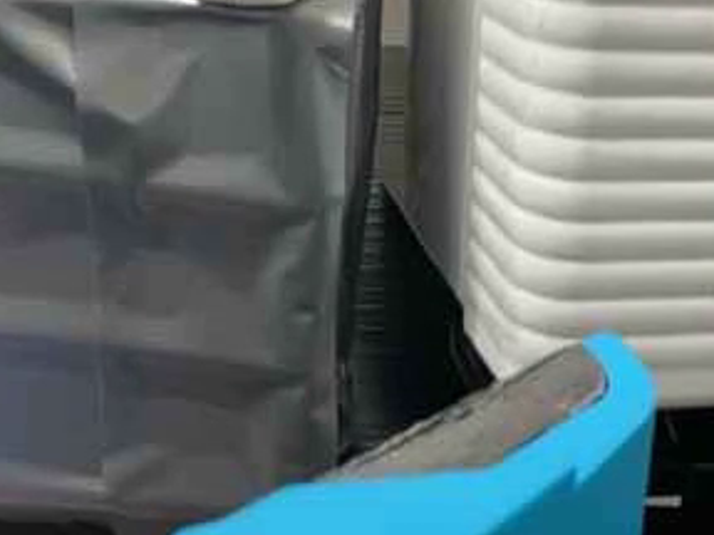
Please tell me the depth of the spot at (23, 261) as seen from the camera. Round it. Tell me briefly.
Somewhere near 9 inches.
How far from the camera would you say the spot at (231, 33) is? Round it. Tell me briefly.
The spot at (231, 33) sits about 8 inches away.
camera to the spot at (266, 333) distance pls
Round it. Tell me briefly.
Depth: 9 inches.
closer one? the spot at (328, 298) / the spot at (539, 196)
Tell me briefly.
Should be the spot at (539, 196).
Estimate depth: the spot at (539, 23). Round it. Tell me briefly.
The spot at (539, 23) sits about 7 inches away.
